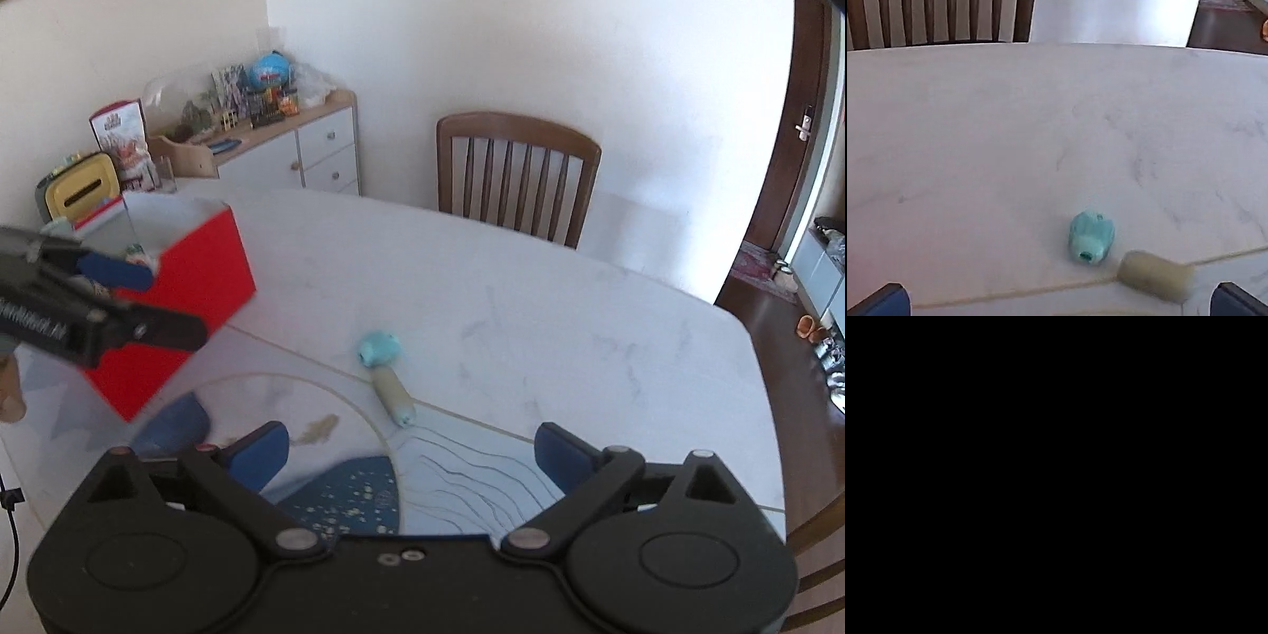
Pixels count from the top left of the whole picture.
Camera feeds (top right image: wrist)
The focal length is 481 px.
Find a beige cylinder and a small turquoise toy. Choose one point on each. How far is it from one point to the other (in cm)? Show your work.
Beige cylinder: pixel (1156, 275), depth ≈ 30.1 cm
Small turquoise toy: pixel (1090, 237), depth ≈ 31.4 cm
Difference in the image plane ≈ 4.8 cm
Depth difference = 31.4 - 30.1 = 1.3 cm
Straight-line distance = sqrt(difference in the image plane^2 + depth difference^2) = sqrt(4.8^2 + 1.3^2) = 5.0 cm
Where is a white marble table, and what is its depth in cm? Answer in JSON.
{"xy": [1131, 131], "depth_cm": 43.1}
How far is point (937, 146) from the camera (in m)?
0.388
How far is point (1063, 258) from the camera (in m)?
0.325
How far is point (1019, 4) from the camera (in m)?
1.087
